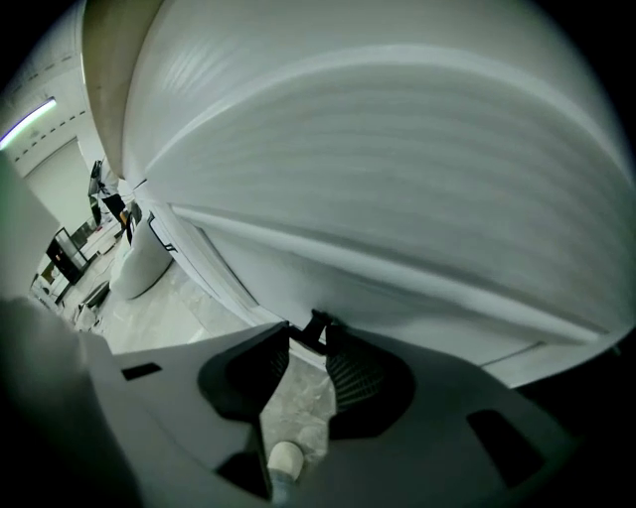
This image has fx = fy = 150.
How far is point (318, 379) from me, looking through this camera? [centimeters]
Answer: About 46.3cm.
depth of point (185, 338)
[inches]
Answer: About 22.0in.
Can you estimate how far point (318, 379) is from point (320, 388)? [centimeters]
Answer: About 3.4cm.
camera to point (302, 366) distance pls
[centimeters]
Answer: About 49.6cm.
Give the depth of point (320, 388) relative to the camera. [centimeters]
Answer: About 44.0cm.
